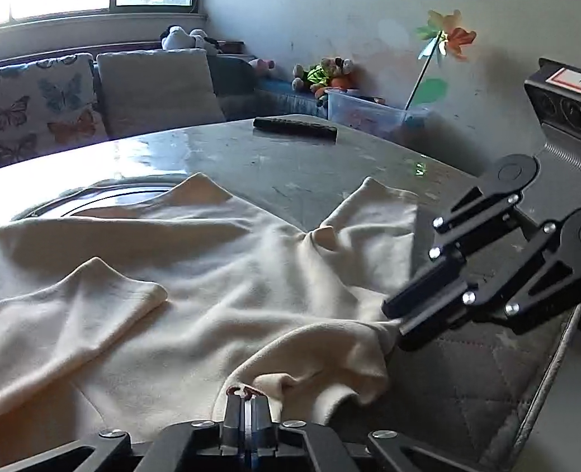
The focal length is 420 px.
| nearer to lens (the cream sweatshirt seen at 199,303 / the remote seen at 294,127) | the cream sweatshirt |
| distance camera to point 400,168 | 70.0 cm |
| farther target (point 373,67, point 245,206) | point 373,67 |
| estimated depth of point 506,33 | 143.8 cm |
| camera depth of point 407,3 | 173.5 cm |
| point 240,312 to point 340,256 dist | 12.9 cm |
| Euclidean point 373,67–the cream sweatshirt seen at 199,303 | 199.8 cm |
| viewer distance to point 340,256 | 37.1 cm |
